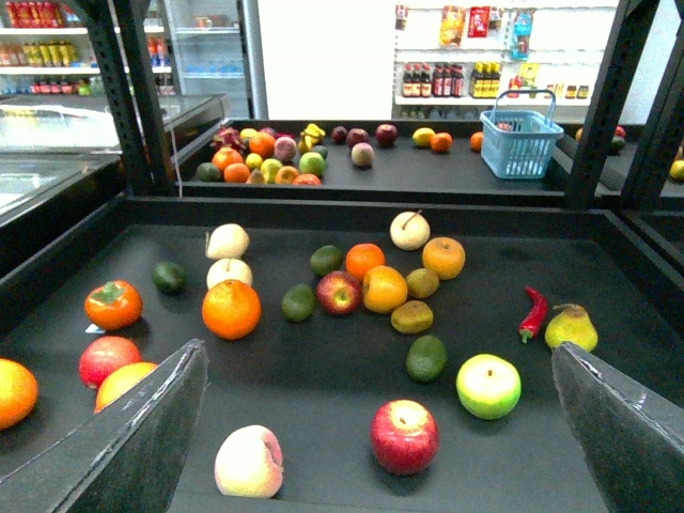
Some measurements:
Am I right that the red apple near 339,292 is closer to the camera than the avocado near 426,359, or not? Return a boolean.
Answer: false
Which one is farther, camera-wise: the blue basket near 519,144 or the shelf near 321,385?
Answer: Of the blue basket near 519,144 and the shelf near 321,385, the one farther from the camera is the blue basket.
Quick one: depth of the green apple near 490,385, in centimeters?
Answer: From where the picture was taken, the green apple near 490,385 is about 55.8 cm away.
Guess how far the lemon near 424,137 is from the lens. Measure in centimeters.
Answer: Seen from the camera, the lemon near 424,137 lies at a depth of 166.8 cm.
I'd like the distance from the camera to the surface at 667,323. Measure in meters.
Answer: From where the picture was taken, the surface at 667,323 is about 0.745 m away.
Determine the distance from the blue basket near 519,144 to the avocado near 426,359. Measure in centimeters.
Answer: The distance of the blue basket near 519,144 from the avocado near 426,359 is about 96.6 cm.
